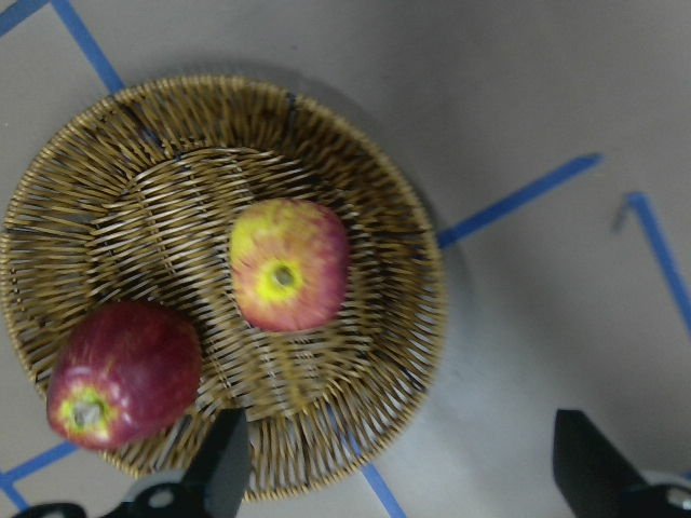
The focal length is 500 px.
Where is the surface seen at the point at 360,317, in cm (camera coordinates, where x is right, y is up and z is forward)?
(0.5, -3.4, 28.1)

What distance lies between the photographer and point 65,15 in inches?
9.97

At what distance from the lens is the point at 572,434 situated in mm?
132

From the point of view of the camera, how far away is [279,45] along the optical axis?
25.1cm

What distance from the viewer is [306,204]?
244mm

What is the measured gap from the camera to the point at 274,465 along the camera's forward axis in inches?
11.58

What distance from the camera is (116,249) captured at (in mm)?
276

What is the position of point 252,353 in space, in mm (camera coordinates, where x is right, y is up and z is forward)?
(-56, -54, 285)

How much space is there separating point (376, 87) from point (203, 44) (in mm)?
90

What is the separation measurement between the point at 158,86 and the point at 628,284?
267 millimetres

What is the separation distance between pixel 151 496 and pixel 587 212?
252mm

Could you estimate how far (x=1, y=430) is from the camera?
30.7 cm

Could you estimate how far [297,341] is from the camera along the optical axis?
284 mm

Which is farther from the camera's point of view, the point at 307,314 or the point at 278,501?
the point at 278,501

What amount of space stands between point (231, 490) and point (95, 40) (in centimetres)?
23.3

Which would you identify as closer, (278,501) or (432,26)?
(432,26)

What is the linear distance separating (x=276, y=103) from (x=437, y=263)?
11.4 cm

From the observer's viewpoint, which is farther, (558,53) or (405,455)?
(405,455)

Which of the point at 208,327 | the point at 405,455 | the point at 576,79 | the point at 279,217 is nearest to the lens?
the point at 279,217

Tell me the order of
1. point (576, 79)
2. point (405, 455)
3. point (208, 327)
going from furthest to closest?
point (405, 455) → point (208, 327) → point (576, 79)

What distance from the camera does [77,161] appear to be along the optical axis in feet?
0.835

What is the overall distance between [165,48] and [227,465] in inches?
8.39

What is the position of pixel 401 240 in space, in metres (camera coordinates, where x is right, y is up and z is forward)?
(0.027, 0.010, 0.264)
